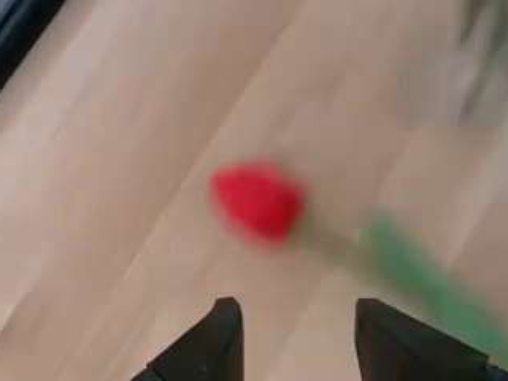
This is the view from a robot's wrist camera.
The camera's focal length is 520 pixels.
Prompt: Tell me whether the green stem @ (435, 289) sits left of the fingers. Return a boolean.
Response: false

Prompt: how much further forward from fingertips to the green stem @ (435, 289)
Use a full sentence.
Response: Along the gripper's pointing direction, the green stem @ (435, 289) lies ahead of the fingertips by 10.9cm.

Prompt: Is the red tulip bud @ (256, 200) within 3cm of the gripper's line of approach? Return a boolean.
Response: true

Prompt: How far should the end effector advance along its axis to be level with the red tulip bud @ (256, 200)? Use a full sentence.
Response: The forward distance from the fingertips along the gripper's axis to the red tulip bud @ (256, 200) is 15.8cm.

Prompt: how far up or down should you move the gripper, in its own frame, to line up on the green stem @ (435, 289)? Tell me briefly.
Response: The gripper should go 4.2cm down.

